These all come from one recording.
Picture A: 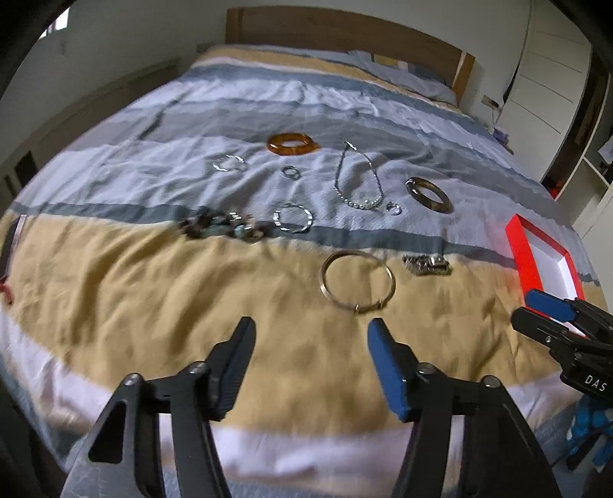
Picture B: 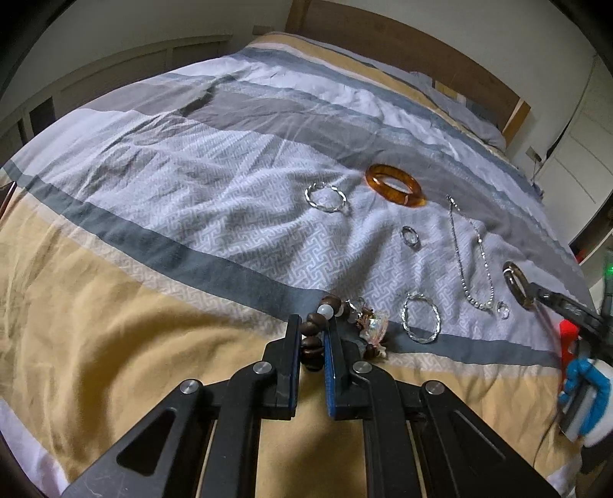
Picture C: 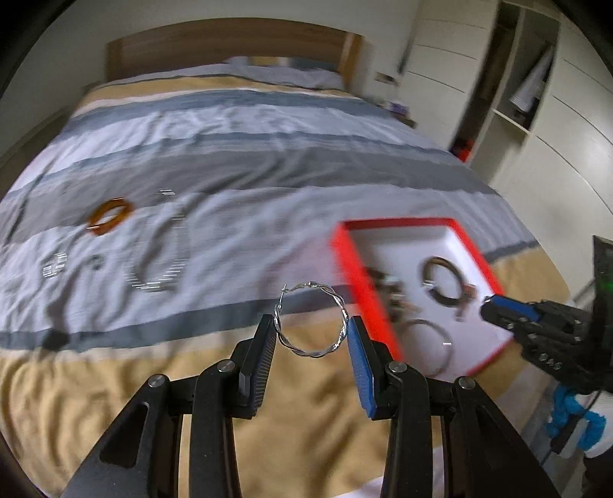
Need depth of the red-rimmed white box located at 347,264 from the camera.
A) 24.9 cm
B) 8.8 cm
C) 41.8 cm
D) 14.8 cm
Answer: A)
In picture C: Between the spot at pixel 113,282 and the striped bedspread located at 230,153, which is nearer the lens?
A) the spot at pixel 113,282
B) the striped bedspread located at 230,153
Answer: A)
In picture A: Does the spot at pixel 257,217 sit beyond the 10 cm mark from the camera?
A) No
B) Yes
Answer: B)
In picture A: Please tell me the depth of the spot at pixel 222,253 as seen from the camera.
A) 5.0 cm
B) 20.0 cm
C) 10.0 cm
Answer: B)
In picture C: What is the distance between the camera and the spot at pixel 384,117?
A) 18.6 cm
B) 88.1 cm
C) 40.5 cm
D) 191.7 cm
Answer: B)
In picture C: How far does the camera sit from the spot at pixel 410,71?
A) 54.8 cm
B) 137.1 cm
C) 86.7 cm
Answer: B)
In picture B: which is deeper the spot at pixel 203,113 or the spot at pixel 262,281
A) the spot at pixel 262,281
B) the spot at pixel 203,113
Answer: B)
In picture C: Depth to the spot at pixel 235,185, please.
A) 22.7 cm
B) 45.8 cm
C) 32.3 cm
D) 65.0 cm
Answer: C)
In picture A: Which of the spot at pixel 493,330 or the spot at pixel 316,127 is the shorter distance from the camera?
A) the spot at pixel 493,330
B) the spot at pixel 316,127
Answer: A)
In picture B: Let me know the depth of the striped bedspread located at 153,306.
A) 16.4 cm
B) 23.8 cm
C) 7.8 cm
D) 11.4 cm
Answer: D)
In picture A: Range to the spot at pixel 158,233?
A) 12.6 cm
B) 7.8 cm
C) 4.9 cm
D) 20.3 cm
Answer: D)
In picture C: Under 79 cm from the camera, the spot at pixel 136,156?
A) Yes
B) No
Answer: A)
